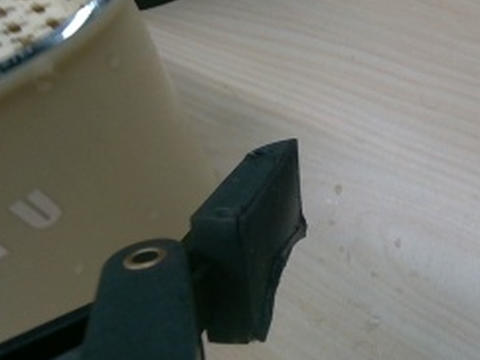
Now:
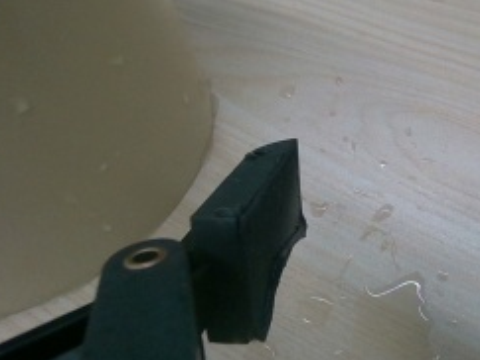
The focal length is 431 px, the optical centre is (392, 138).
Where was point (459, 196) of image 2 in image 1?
[438, 311]
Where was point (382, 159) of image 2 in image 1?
[371, 271]
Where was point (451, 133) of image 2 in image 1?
[434, 246]
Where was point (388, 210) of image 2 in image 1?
[374, 323]
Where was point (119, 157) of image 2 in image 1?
hidden
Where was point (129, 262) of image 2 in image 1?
on the gripper
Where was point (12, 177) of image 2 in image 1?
hidden
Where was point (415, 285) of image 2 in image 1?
out of view
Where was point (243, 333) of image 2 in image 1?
on the gripper
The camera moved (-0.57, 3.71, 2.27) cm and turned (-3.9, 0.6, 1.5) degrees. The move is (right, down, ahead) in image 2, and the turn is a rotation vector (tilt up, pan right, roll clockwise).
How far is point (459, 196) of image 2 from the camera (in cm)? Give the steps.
Same point in image 1: (438, 311)
Lens distortion: small
Corrected for the turn = (438, 311) rotated by (3.9, -0.6, -1.5) degrees = (436, 276)
Disparity in y = 276 − 196 = 80 px
Pixels from centre = 276 − 138 = 138 px
Depth = (focal length × move down − pixels from centre × move ahead) / disparity = (431 × 3.71 − 138 × 2.27) / 80 = (1599.01 − 313.26) / 80 = 1285.75 / 80 = 16.1 cm
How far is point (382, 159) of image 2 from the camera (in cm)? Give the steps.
Same point in image 1: (371, 271)
Lens distortion: small
Corrected for the turn = (371, 271) rotated by (3.9, -0.6, -1.5) degrees = (370, 240)
Disparity in y = 240 − 159 = 81 px
Pixels from centre = 240 − 138 = 102 px
Depth = (focal length × move down − pixels from centre × move ahead) / disparity = (431 × 3.71 − 102 × 2.27) / 81 = (1599.01 − 231.54) / 81 = 1367.47 / 81 = 16.9 cm
